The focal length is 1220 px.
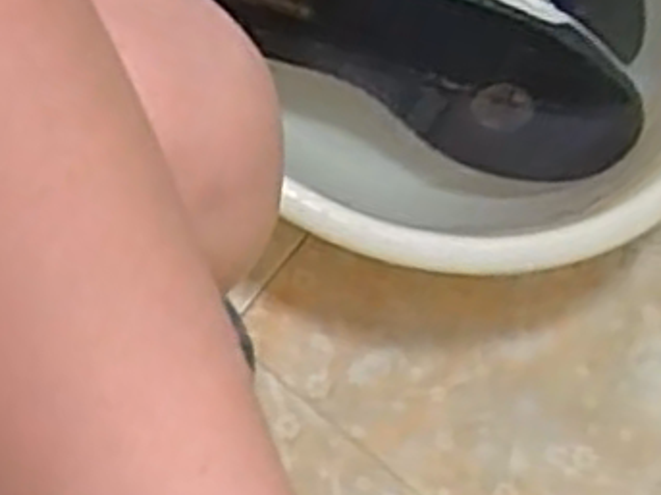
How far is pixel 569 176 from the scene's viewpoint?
0.694m

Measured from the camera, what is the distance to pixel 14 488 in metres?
0.207

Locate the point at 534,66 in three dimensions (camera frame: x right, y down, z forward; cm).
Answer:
(10.3, -9.4, 65.1)

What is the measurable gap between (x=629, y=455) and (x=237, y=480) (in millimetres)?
559

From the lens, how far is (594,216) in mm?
630

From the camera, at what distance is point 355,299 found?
72.4cm

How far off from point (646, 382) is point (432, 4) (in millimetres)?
268

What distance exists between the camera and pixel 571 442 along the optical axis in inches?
29.01

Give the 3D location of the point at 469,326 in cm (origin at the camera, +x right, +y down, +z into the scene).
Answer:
(7.9, 4.6, 74.4)

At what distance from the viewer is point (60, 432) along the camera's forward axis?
204 millimetres

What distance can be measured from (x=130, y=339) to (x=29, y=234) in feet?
0.083

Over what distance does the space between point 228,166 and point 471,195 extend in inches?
17.53

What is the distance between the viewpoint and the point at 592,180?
0.687 metres

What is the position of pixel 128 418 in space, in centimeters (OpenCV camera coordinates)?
(-3.5, 2.9, 20.8)

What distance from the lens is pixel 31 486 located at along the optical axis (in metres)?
0.206

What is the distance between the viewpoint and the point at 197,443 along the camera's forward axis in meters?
0.214
